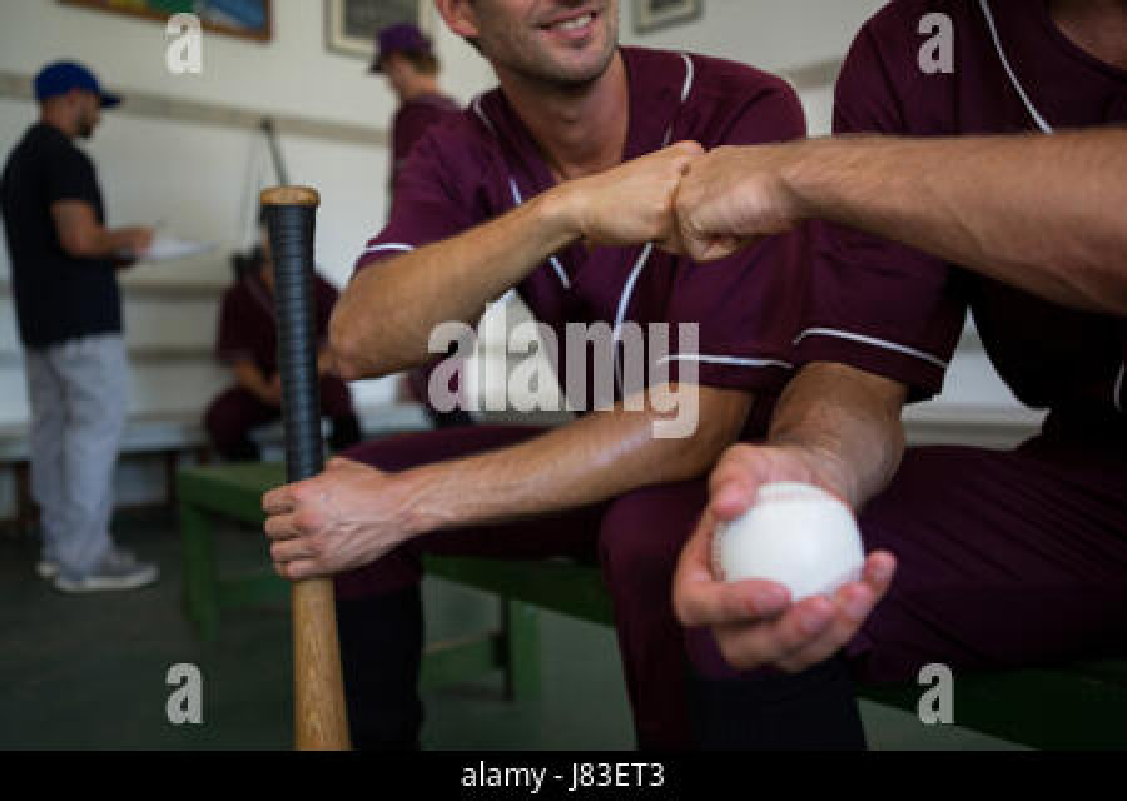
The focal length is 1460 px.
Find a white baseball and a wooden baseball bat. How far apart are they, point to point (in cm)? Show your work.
White baseball: pixel (792, 541), depth ≈ 76.9 cm
Wooden baseball bat: pixel (304, 464), depth ≈ 100.4 cm
Offset in the image plane ≈ 30.0 cm
Depth offset = 100.4 - 76.9 = 23.5 cm
Total distance = √(offset in the image plane² + depth offset²) = √(30.0² + 23.5²) = 38.1 cm
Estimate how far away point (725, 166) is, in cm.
86.2
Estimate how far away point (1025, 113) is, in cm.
93.3
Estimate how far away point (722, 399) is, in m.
1.008
